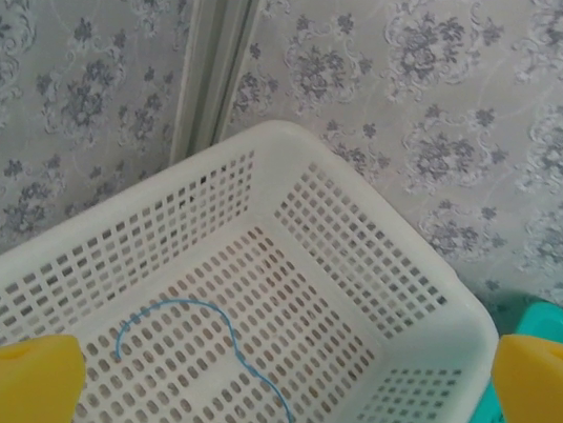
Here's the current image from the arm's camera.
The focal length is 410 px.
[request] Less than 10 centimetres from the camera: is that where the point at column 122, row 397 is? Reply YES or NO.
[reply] NO
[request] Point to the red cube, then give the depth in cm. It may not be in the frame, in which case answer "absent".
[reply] absent
